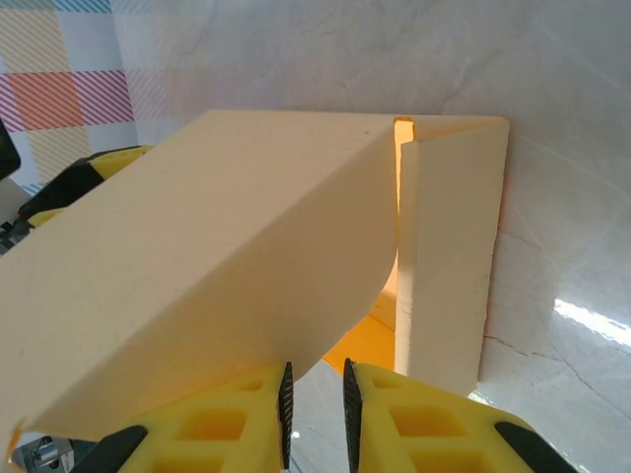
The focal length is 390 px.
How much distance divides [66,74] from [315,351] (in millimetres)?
736

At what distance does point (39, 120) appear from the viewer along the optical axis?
0.634 m

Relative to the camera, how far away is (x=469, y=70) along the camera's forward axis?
0.399 ft

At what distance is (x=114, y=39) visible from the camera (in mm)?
655

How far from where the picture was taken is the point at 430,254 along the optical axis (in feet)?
0.353

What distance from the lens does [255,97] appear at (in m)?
0.251

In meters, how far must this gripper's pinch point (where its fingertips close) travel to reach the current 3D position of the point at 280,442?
0.018

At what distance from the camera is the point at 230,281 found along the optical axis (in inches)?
3.10

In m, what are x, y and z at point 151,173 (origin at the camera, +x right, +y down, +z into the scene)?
(-0.057, -0.023, 0.137)

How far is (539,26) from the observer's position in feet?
0.334

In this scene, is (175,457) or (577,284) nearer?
(175,457)

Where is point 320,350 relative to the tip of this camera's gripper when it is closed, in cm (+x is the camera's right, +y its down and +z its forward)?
(0.1, -0.7, 0.5)

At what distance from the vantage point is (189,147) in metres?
0.145

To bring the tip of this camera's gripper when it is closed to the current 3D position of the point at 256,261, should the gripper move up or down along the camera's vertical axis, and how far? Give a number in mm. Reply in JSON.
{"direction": "up", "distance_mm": 30}

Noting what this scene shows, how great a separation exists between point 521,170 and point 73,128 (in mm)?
743

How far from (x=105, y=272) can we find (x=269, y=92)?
172 millimetres

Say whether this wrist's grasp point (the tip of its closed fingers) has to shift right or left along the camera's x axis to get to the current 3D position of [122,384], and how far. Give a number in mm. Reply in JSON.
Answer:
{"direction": "left", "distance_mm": 37}

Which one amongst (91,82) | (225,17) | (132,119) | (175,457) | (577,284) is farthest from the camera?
(132,119)

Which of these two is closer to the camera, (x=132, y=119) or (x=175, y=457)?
(x=175, y=457)

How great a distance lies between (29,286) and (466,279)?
12.7 centimetres

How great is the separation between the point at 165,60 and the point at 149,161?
31.8 centimetres

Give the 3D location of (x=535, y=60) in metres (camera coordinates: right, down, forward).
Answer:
(0.061, -0.048, 0.104)

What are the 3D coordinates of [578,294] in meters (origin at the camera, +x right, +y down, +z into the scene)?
(0.077, 0.016, 0.110)

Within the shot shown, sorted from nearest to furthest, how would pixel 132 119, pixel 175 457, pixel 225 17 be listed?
pixel 175 457, pixel 225 17, pixel 132 119

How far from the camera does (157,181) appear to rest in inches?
5.05

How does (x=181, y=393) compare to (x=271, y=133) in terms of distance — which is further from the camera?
(x=271, y=133)

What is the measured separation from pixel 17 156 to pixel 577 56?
297 millimetres
